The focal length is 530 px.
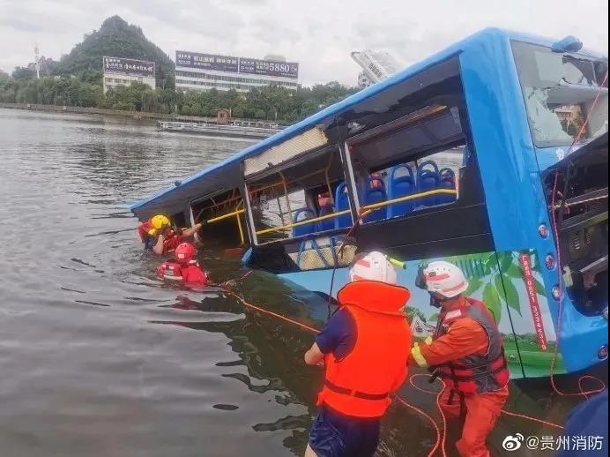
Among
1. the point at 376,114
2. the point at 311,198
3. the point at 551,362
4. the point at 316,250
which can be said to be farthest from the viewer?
the point at 311,198

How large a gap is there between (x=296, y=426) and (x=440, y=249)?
2.12 m

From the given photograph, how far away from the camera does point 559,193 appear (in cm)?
456

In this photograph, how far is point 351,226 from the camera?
6.36 m

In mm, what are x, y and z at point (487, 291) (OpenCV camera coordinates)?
(1613, 558, 4684)

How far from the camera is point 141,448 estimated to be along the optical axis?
4211mm

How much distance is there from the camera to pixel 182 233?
1028cm

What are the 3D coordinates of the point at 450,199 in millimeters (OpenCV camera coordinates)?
(1687, -331, 6113)

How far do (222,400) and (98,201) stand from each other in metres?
11.9

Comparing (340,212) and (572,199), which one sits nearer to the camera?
(572,199)

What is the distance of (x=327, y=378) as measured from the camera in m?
3.44

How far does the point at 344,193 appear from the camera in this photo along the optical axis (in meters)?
6.79

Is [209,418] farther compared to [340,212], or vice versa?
[340,212]

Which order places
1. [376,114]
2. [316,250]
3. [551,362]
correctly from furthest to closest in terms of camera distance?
[316,250], [376,114], [551,362]

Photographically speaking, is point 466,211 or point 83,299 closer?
point 466,211

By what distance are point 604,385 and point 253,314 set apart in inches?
171

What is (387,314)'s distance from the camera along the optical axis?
3283mm

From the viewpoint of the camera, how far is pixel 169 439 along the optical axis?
4.38m

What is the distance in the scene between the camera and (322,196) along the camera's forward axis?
9.37 metres

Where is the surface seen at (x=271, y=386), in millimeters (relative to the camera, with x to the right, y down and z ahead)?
(-342, 1596, 5332)

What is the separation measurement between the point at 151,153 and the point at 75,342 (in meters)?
28.1

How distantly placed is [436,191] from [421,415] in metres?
2.12

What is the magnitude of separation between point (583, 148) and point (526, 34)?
1.35 m
